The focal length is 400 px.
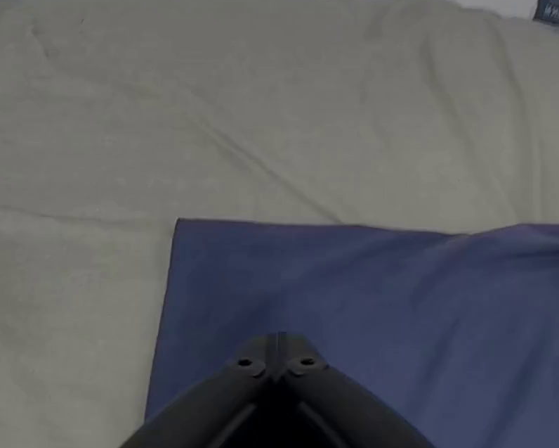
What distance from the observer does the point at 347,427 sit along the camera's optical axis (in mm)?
71

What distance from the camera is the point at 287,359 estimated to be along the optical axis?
0.320 feet

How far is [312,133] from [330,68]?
163 mm

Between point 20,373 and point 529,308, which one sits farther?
point 529,308

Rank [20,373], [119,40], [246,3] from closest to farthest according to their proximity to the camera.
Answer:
1. [20,373]
2. [119,40]
3. [246,3]

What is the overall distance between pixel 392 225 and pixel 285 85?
235 millimetres

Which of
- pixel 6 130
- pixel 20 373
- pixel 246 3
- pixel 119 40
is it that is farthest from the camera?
pixel 246 3

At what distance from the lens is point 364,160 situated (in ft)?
1.194

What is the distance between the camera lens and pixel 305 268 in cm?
27.7

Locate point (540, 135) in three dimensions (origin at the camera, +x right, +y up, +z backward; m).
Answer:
(0.325, 0.098, -0.422)

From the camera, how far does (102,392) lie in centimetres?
20.6

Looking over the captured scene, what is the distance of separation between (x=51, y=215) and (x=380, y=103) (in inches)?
14.38

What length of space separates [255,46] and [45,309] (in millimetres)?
454

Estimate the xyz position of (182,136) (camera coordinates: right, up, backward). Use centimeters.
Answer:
(-9.3, 8.3, -36.9)

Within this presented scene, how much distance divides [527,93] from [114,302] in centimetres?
59.0

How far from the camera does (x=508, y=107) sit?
0.463 metres

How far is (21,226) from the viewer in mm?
279

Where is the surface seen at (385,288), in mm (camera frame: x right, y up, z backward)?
(72, -45, -270)

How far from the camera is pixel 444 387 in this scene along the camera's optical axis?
22.2 cm

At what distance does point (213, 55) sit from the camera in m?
0.507

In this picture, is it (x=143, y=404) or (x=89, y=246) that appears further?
(x=89, y=246)
